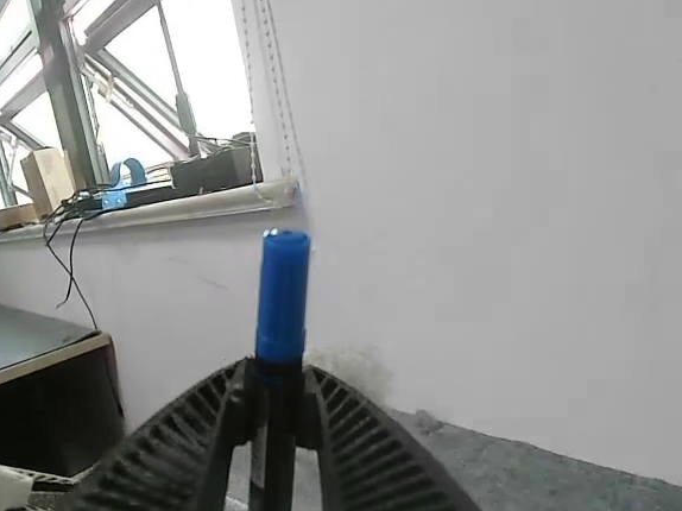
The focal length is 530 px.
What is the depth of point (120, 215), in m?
0.970
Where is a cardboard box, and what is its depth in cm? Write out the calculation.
Position in the image: (44, 180)
Endpoints: (28, 187), (71, 175)
Size in the image = √((71 − 28)² + (187 − 175)²) = 45 px
Actual size ≈ 12.7 cm
Depth = focal length × actual size / size in the image = 530 × 12.7 / 45 = 149.6 cm
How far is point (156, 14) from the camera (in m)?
1.199
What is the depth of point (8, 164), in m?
2.291
